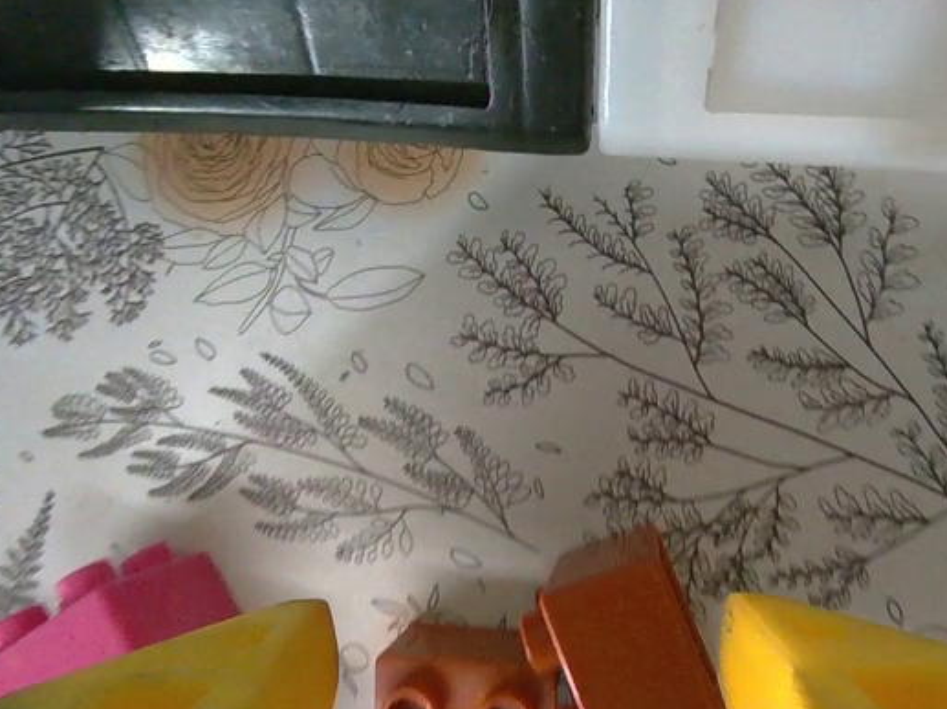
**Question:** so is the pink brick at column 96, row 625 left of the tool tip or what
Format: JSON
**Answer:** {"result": true}

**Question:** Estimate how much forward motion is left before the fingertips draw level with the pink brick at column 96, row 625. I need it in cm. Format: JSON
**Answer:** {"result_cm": 1.9}

